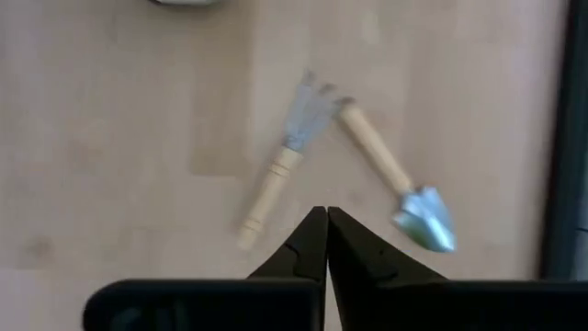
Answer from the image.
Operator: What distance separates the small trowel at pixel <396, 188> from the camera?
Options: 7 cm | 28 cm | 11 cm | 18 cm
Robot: 28 cm
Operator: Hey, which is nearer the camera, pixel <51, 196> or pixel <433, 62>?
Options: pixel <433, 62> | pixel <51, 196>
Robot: pixel <51, 196>
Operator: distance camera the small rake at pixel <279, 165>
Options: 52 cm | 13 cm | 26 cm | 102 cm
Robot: 26 cm
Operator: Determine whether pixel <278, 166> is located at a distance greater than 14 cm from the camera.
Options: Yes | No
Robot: Yes
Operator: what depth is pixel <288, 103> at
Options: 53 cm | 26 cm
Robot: 26 cm
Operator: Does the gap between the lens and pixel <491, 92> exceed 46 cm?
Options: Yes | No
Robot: No
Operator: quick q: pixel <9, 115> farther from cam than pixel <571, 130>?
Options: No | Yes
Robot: No
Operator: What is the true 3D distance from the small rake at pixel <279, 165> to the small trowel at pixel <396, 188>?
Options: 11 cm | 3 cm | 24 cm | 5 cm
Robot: 11 cm
